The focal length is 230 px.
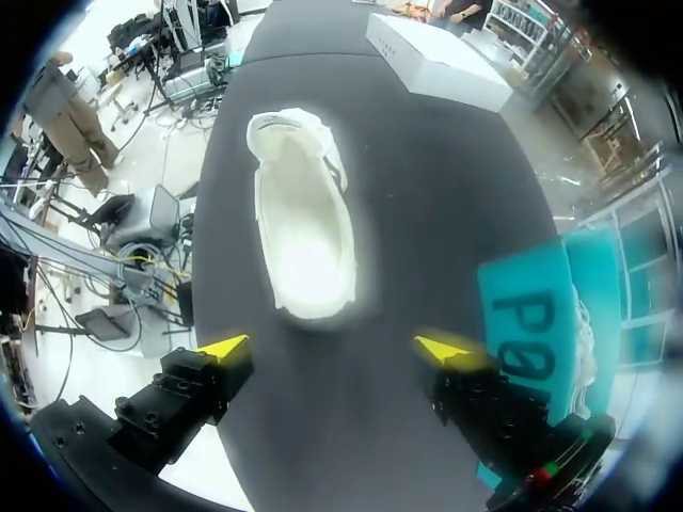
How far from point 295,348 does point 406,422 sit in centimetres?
18.2

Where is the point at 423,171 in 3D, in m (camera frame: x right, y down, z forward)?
(0.139, -0.139, 0.319)

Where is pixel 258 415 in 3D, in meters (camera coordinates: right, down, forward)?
(-0.097, 0.199, 0.224)

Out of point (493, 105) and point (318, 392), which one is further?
point (493, 105)

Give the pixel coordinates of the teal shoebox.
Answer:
(534, 320)

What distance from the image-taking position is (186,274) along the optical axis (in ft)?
2.804

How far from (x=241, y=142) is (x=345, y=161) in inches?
6.89

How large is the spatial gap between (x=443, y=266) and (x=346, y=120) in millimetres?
285

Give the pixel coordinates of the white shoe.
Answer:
(307, 228)

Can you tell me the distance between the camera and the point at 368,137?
328 mm

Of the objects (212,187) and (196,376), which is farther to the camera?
(212,187)

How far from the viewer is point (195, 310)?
0.818 feet

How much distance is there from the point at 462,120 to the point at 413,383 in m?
0.513

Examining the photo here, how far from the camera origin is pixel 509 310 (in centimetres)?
21.6

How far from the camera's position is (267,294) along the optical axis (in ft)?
0.859

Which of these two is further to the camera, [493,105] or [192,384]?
[493,105]

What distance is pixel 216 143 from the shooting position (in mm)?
312

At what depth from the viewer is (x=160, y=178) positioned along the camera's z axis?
3.628ft

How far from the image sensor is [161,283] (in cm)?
81.4
